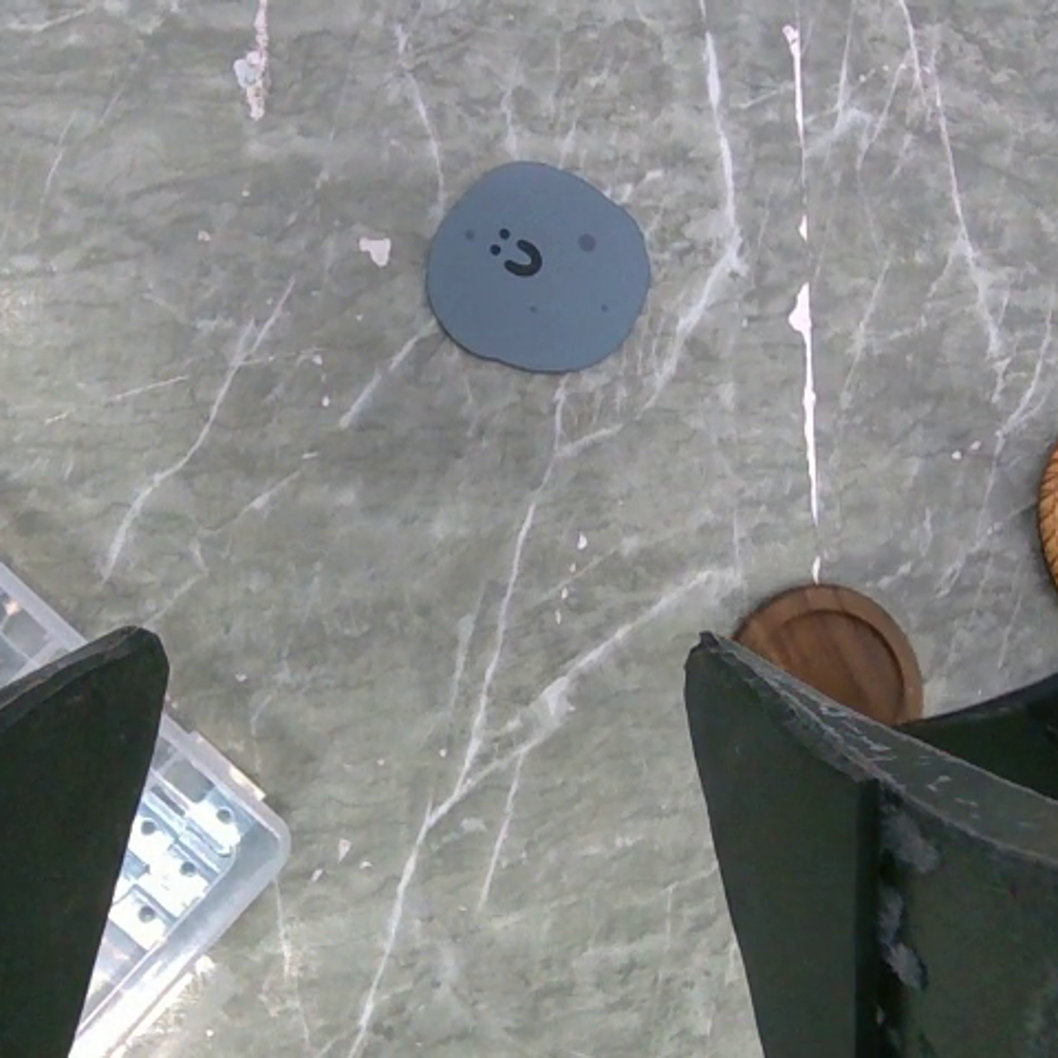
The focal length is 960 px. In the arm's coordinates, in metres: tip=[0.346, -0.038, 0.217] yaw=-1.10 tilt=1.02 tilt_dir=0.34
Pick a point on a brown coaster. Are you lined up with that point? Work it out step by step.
Brown coaster: pixel (821, 629)
Spot straight below the gripper: (322, 647)
Offset right in the picture ≈ 0.198 m
Offset up in the picture ≈ 0.009 m
Picture right, in the arm's axes = (cos(yaw), sin(yaw)) = (cos(-1.10), sin(-1.10)) = (0.454, -0.891)
Picture up, in the arm's axes = (-sin(yaw), cos(yaw)) = (0.891, 0.454)
Move = offset right × picture right + offset up × picture up = 0.198 × (0.454, -0.891) + 0.009 × (0.891, 0.454) = (0.098, -0.172) m
Goal = tip + move = (0.346, -0.038) + (0.098, -0.172) = (0.444, -0.210) m
Distance to move = √(0.098² + (-0.172)²) = 0.198 m
Lined up (within 0.02 m)? 0.198 ≥ 0.02, so no
